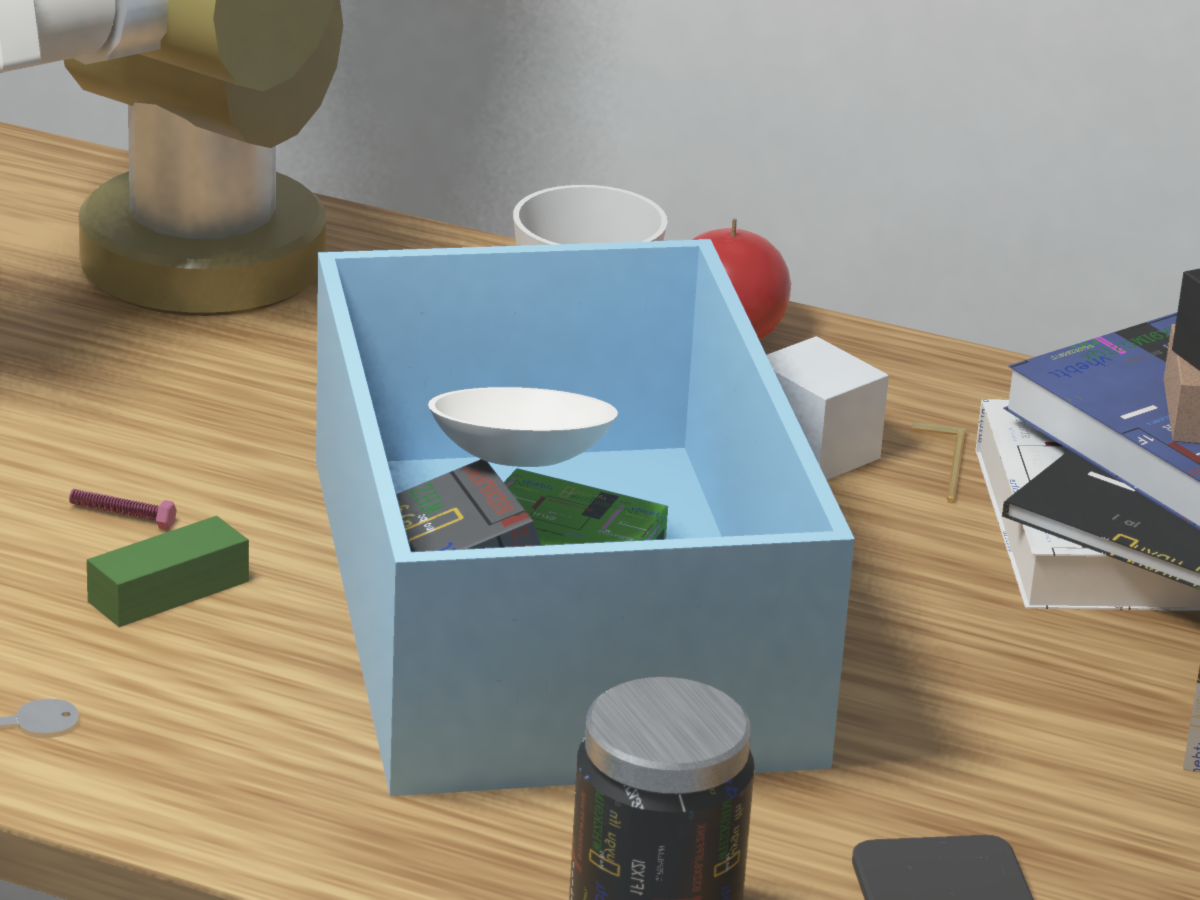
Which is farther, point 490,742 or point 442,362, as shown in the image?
point 442,362

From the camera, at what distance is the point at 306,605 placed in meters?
1.621

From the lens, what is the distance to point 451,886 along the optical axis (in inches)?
56.35

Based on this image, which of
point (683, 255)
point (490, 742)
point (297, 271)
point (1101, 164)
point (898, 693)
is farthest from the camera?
point (1101, 164)

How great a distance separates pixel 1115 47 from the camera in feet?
6.769

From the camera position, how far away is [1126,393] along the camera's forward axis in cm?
171.2

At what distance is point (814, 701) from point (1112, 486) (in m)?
0.255

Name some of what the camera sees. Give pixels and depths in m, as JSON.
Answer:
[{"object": "key", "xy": [44, 718], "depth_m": 1.521}, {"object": "jar", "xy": [662, 794], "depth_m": 1.345}]

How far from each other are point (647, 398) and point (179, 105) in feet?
1.020

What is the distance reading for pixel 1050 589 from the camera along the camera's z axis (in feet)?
5.411

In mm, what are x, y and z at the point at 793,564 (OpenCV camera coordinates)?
(84, 50, 1465)

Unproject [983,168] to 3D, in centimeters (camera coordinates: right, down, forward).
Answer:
(24.2, -17.7, 213.3)

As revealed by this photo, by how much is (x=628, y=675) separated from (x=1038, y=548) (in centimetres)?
26.3

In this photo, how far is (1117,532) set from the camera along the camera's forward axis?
1.640 meters

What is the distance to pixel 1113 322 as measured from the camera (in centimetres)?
214.5

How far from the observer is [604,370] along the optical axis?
1.739 m

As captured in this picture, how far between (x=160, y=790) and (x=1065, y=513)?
0.469m

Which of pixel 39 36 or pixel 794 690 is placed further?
pixel 39 36
